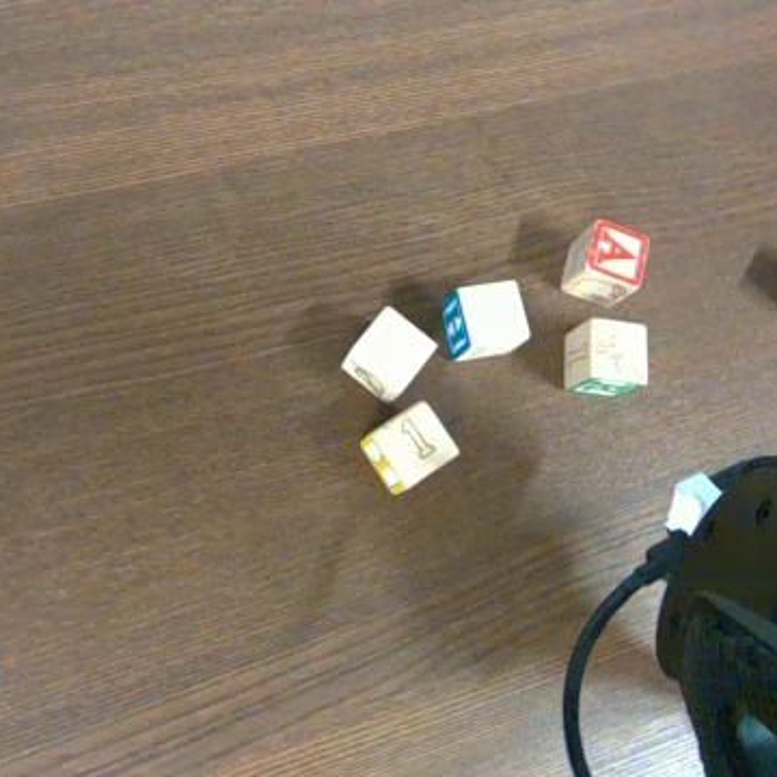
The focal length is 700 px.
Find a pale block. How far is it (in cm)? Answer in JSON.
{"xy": [409, 445], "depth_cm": 31.5}
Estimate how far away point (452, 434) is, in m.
0.352
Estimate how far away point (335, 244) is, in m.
0.369
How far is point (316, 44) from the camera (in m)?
0.399
